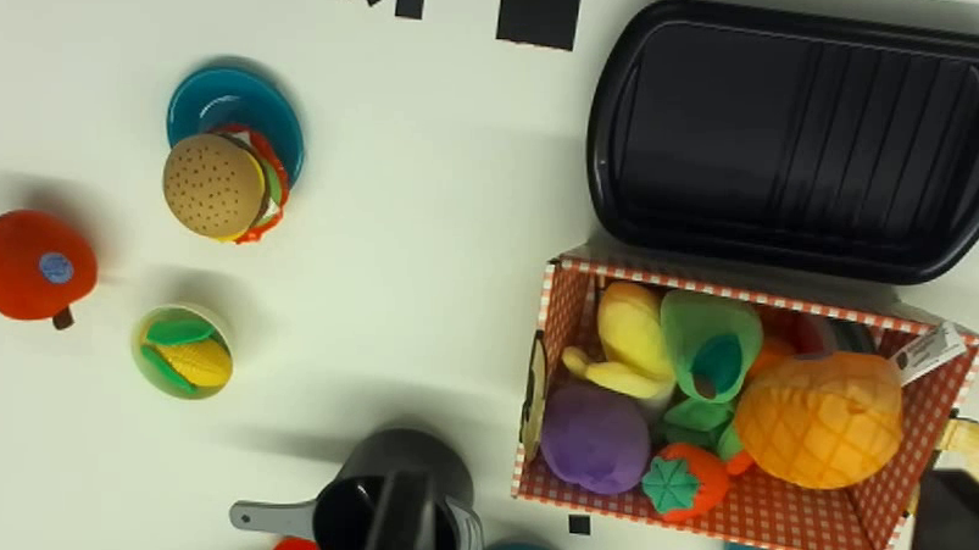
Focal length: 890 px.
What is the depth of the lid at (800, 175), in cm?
55.0
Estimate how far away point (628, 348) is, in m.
0.585
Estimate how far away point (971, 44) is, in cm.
49.6
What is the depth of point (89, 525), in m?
0.828
